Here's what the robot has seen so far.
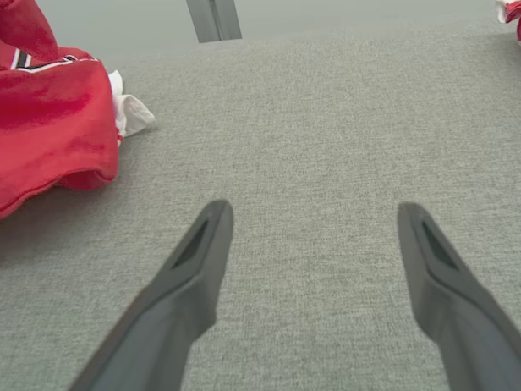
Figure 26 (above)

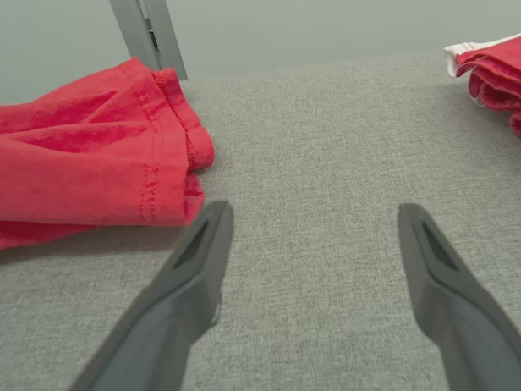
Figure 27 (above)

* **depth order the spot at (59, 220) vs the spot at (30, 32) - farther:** The spot at (30, 32).
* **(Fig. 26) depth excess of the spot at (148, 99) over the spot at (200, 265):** 0.237 metres.
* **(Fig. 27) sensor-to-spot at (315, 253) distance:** 0.190 metres.
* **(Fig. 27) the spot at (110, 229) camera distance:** 0.221 metres.
